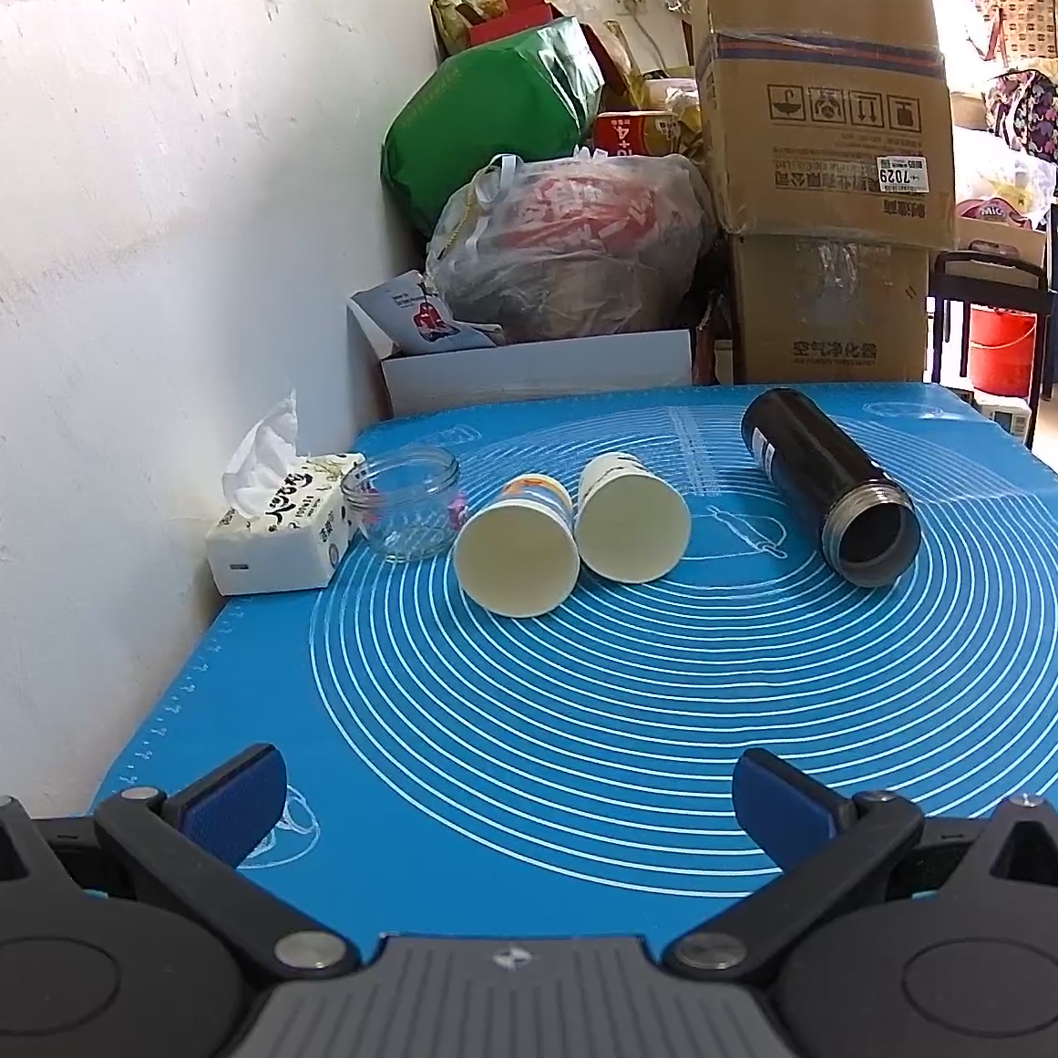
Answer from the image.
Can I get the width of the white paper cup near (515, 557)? A grasp on the white paper cup near (515, 557) requires a jaw opening of about 7.7 centimeters.
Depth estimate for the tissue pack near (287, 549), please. From where the picture was taken, the tissue pack near (287, 549) is about 43.0 centimeters away.
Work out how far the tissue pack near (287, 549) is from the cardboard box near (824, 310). The cardboard box near (824, 310) lies at a distance from the tissue pack near (287, 549) of about 63.9 centimeters.
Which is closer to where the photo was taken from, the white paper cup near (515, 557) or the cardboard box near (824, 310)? Between the cardboard box near (824, 310) and the white paper cup near (515, 557), the nearer to the camera turns out to be the white paper cup.
